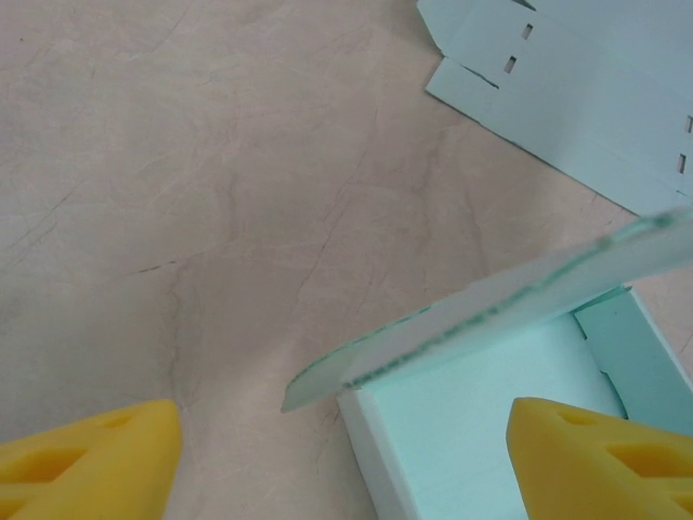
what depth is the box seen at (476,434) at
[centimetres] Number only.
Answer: 20.9
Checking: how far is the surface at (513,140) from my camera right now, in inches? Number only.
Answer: 11.3
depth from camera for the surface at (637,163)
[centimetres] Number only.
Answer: 30.2
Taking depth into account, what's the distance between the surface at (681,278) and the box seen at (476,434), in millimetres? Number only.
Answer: 181
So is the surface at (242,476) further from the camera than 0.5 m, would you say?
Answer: no
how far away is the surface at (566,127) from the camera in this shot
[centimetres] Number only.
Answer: 30.2
